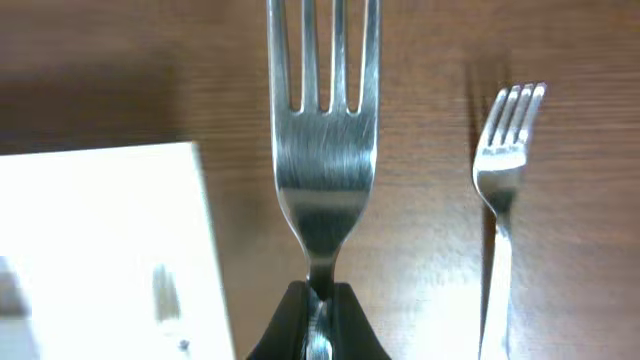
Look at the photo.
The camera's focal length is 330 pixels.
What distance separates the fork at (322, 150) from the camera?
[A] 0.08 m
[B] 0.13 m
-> A
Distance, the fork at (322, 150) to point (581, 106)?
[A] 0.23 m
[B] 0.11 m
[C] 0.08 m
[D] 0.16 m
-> D
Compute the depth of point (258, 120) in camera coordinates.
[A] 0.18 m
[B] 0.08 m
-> A
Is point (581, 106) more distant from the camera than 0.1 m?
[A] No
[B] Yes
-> B
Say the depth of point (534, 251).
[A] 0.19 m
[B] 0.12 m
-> A
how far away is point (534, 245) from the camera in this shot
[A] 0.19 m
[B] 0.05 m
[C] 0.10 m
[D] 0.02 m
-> A
